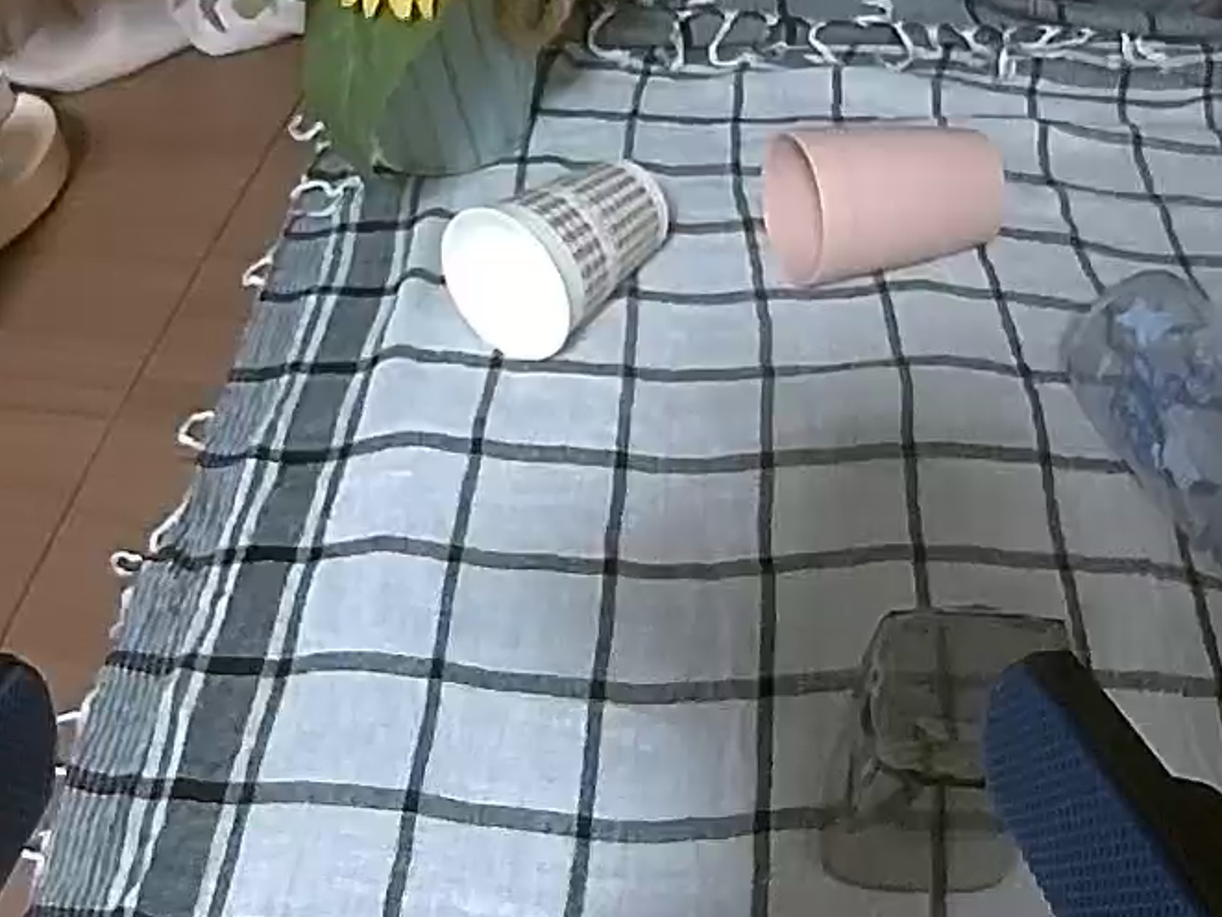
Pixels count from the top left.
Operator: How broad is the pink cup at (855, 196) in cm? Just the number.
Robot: 6.5
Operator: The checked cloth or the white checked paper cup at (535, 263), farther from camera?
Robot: white checked paper cup
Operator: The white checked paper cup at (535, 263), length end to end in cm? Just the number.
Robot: 10.8
